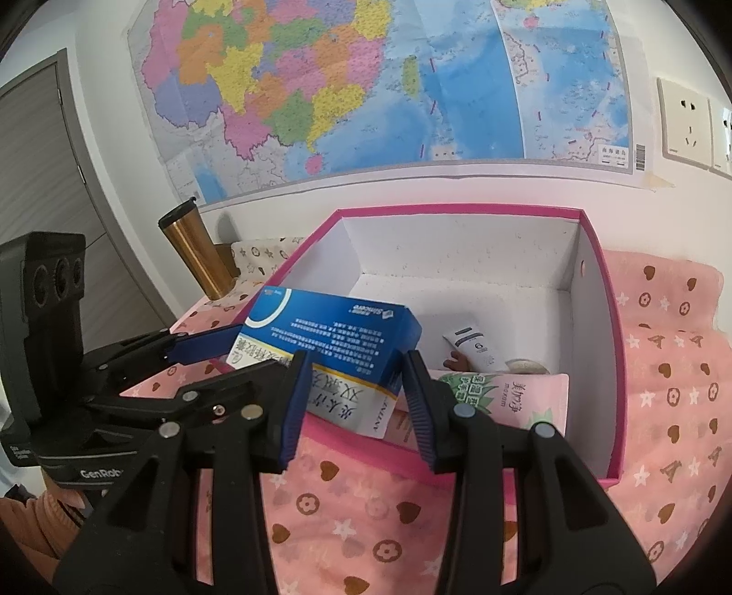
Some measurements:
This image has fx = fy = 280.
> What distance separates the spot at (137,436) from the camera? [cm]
Looks like 6.7 cm.
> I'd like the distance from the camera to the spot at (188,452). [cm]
Its depth is about 6.1 cm.
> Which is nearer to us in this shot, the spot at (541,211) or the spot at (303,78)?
the spot at (541,211)
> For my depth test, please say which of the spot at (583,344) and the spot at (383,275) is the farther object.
the spot at (383,275)
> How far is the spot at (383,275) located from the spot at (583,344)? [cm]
Close to 27.2 cm.
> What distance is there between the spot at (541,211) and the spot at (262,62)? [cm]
Somewhere around 40.3 cm.
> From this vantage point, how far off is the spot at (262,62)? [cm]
It's roughly 28.9 cm from the lens.
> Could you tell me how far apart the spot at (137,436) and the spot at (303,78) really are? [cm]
Looks like 39.2 cm.
